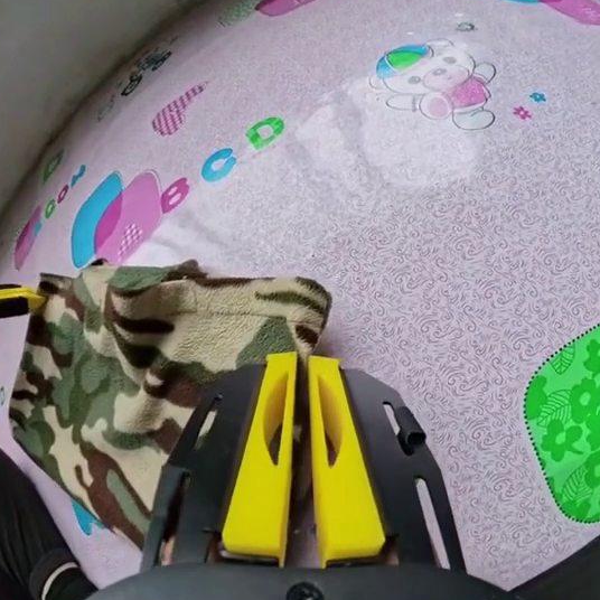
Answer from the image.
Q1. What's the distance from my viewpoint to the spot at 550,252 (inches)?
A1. Its depth is about 7.6 inches.

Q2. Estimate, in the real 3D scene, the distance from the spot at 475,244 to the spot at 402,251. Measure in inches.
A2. 2.3 inches or so.

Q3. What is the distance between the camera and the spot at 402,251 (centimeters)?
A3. 23.9 centimeters or so.

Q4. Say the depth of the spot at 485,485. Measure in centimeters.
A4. Approximately 17.0 centimeters.

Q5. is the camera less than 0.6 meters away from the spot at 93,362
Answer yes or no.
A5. yes

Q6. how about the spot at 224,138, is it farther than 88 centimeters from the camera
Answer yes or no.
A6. no

